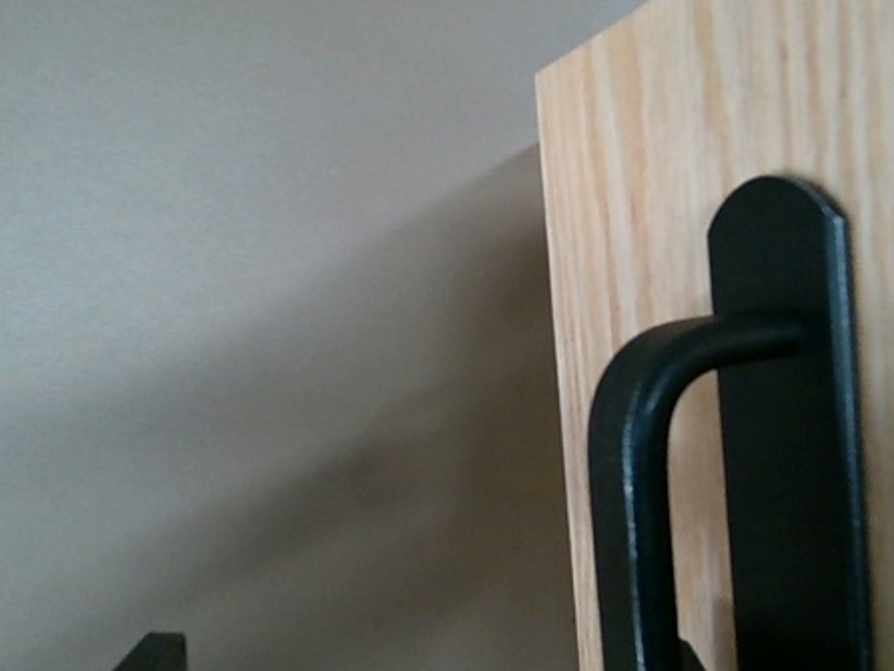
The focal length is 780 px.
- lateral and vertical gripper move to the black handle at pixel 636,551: 3.7 cm to the right, 3.2 cm up.
